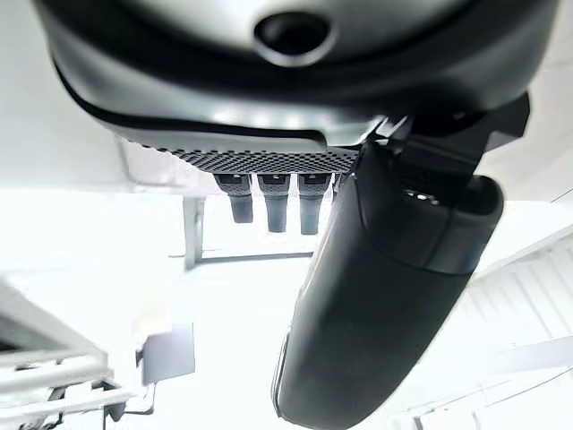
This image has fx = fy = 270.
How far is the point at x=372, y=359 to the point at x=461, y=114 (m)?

0.068 m

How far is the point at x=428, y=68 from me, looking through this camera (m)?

0.044 m

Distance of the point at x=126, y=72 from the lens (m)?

0.046 m

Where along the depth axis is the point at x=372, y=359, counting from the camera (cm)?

8.0 cm

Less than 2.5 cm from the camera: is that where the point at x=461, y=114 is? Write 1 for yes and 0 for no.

0

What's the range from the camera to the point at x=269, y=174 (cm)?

12.7 cm

